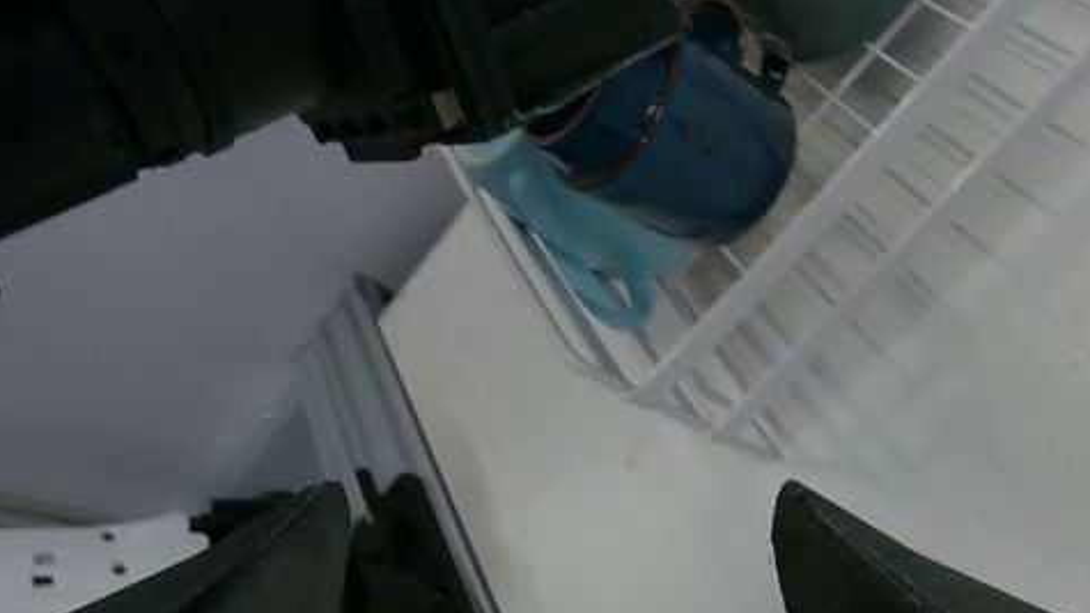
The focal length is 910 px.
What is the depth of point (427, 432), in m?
0.591
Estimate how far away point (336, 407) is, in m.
0.663
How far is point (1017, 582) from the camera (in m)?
0.322
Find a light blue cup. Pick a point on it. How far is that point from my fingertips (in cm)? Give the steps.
Where the fingertips would meet: at (556, 485), depth ≈ 14.9 cm
Light blue cup: at (600, 249), depth ≈ 38.9 cm
Forward = object depth - fingertip depth = 38.9 - 14.9 = 24.0 cm
Right of the fingertips ≈ 1.7 cm
Down from the fingertips ≈ -7.3 cm
Total distance = √(forward² + right² + down²) = √(24.0² + 1.7² + (-7.3)²) = 25.1 cm
